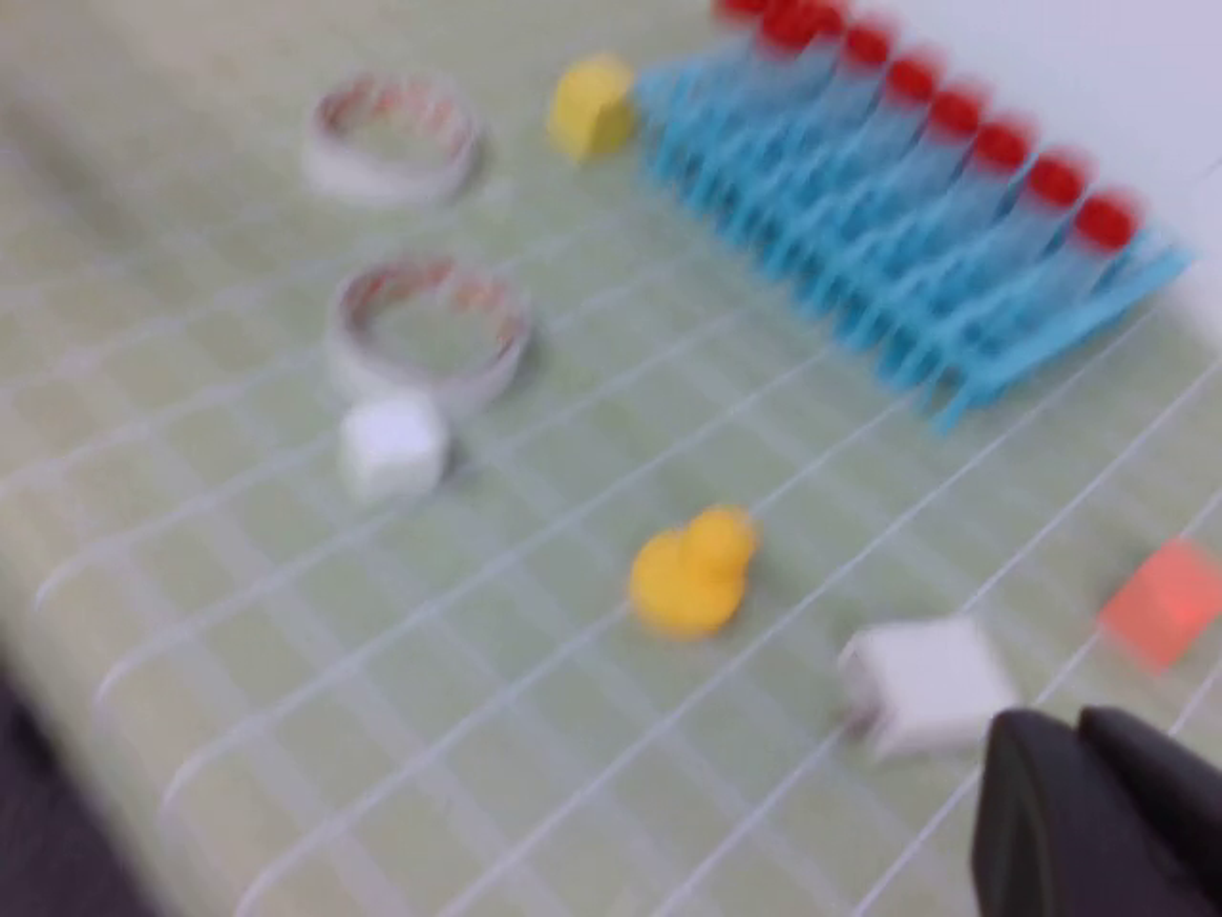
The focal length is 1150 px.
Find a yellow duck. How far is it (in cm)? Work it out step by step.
Pixel: (692, 575)
Edge pixels: (676, 634), (704, 511)
Apparent size = sqrt((704 - 676)^2 + (634 - 511)^2) = 126 px
Real size: about 5.1 cm
Depth = focal length * real size / apparent size = 1150 * 5.1 / 126 = 46.5 cm
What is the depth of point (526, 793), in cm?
41.8
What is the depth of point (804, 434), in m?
0.572
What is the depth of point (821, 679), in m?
0.479
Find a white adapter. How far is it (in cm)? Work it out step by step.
Pixel: (927, 684)
Edge pixels: (849, 696), (1006, 673)
Apparent size = sqrt((1006 - 849)^2 + (696 - 673)^2) = 159 px
Real size: about 6.2 cm
Depth = focal length * real size / apparent size = 1150 * 6.2 / 159 = 44.8 cm
